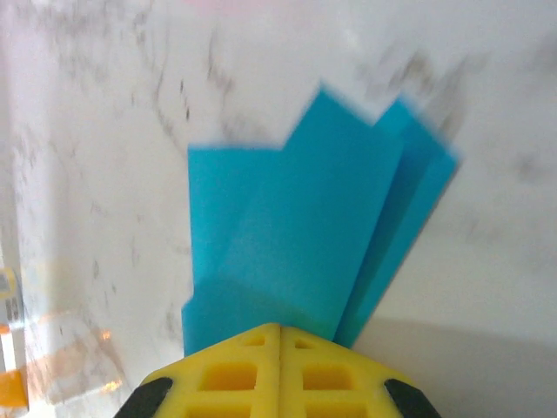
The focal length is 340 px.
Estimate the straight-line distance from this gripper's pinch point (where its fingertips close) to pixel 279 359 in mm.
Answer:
23

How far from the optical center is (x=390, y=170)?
0.07 meters

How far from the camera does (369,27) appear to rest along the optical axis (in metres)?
0.07

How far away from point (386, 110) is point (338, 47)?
0.063 ft

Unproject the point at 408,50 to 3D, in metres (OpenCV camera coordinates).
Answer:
(0.025, -0.031, 0.066)

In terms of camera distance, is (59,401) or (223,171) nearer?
(223,171)

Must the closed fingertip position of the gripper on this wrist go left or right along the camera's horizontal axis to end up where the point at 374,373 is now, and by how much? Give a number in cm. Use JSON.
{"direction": "right", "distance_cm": 1.8}

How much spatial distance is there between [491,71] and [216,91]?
0.08 metres

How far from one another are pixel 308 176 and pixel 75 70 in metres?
0.17

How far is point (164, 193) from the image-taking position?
136 millimetres

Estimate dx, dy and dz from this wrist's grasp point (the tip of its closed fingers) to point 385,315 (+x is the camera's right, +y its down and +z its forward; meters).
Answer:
(0.023, -0.013, -0.017)

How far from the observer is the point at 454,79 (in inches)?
2.41

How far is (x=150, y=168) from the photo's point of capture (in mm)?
141

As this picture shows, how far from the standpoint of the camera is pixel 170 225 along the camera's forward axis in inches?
5.34

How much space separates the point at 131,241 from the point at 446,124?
0.474 ft

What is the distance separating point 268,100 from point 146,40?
0.07 meters

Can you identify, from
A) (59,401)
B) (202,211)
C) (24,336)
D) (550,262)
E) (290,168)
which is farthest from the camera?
(24,336)

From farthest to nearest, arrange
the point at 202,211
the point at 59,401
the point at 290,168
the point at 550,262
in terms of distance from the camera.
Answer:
the point at 59,401 > the point at 202,211 > the point at 290,168 > the point at 550,262

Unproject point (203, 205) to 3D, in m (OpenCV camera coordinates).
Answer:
(-0.025, -0.002, 0.114)

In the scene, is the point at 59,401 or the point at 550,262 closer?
the point at 550,262

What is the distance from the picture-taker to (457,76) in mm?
61

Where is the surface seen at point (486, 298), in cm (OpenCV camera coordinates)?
(3.8, 1.6, 6.2)

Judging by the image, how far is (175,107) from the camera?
12.3cm

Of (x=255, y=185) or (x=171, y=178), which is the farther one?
(x=171, y=178)

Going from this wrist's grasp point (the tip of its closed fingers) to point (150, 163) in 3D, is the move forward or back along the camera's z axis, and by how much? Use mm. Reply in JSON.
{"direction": "forward", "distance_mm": 48}

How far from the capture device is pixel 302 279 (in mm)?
88

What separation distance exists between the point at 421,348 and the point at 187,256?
88 millimetres
